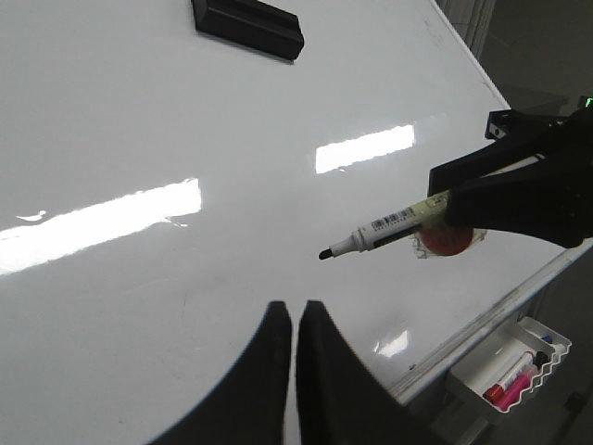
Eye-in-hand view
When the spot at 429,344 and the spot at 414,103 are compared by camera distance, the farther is the spot at 414,103.
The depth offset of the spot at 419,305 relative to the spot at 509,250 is -137 mm.
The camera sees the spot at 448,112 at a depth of 665 mm.
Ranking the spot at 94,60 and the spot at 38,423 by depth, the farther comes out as the spot at 94,60.
